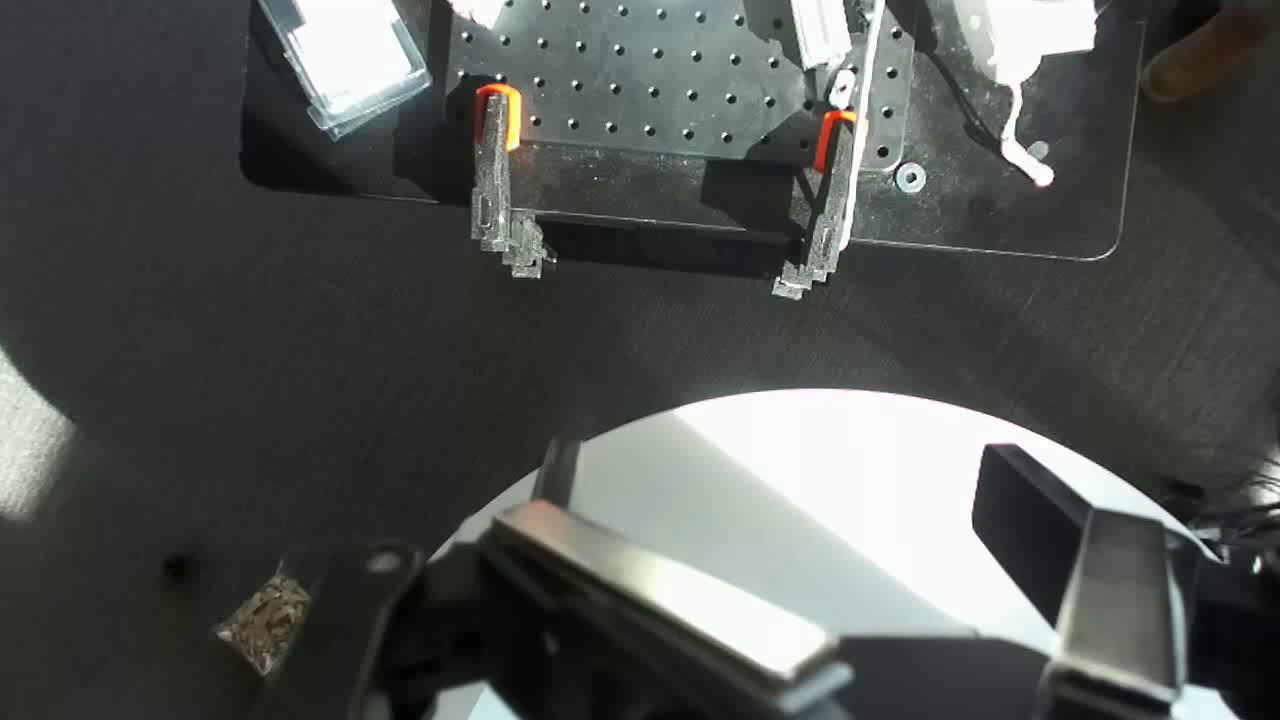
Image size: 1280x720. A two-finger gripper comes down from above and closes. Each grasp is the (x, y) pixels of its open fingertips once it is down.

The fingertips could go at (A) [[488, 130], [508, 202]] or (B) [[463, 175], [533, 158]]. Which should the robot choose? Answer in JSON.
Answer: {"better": "B", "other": "too_narrow"}

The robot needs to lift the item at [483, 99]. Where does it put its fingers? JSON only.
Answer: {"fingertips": [[469, 168], [529, 168]]}

